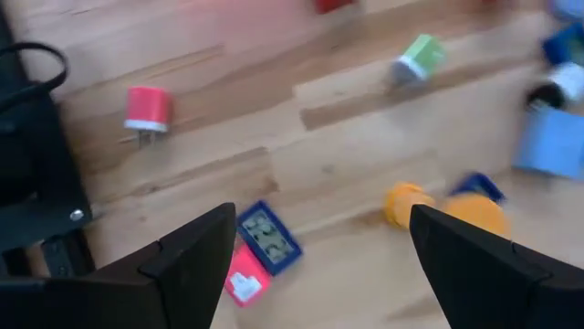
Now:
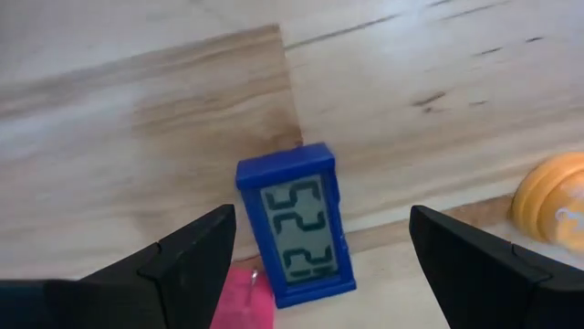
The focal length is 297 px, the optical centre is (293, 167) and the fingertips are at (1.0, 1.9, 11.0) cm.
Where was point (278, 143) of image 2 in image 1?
[266, 191]
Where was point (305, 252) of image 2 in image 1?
[275, 246]
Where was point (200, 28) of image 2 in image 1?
[236, 150]
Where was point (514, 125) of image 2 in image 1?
[371, 174]
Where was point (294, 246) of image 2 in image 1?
[267, 243]
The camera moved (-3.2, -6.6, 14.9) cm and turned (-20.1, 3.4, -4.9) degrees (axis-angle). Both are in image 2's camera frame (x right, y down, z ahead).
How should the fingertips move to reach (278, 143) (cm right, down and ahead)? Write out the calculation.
Same point in image 1: (266, 191)
Lens distortion: small
With the camera's turn undone = (266, 191) rotated by (20.1, -3.4, 4.9) degrees = (249, 81)
Disparity in y = 81 - 143 = -62 px
Pixels from centre = 81 - 167 = -86 px
Depth = (focal length × move down - pixels from centre × move ahead) / disparity = (297 × (-6.6) - (-86) × 14.9) / (-62) = (-1960.2 - (-1281.4)) / (-62) = -678.8 / (-62) = 10.9 cm
Right of the camera = (x - centre x) × depth / focal length = (278 - 293) × 10.9 / 297 = -0.6 cm
Down from the camera = (y - centre y) × depth / focal length = (143 - 167) × 10.9 / 297 = -0.9 cm
From the fingertips = (right, down, depth) - fingertips = (-0.6, -0.9, 10.9) - (1.0, 1.9, 11.0) = (-1.6, -2.8, -0.1) cm
If I closed now, would that point be between the fingertips? no
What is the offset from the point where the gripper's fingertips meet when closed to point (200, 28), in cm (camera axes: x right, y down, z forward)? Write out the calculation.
Same point in image 1: (236, 150)
Lens distortion: small
With the camera's turn undone = (236, 150) rotated by (20.1, -3.4, 4.9) degrees = (218, 31)
Disparity in x = 218 - 200 = 18 px
Pixels from centre = 218 - 293 = -75 px
Depth = (focal length × move right - pixels from centre × move ahead) / disparity = (297 × (-3.2) - (-75) × 14.9) / 18 = (-950.4 - (-1117.5)) / 18 = 167.1 / 18 = 9.3 cm
Right of the camera = (x - centre x) × depth / focal length = (200 - 293) × 9.3 / 297 = -2.9 cm
Down from the camera = (y - centre y) × depth / focal length = (28 - 167) × 9.3 / 297 = -4.4 cm
From the fingertips = (right, down, depth) - fingertips = (-2.9, -4.4, 9.3) - (1.0, 1.9, 11.0) = (-3.9, -6.3, -1.7) cm
If I closed now, would that point be between the fingertips? no
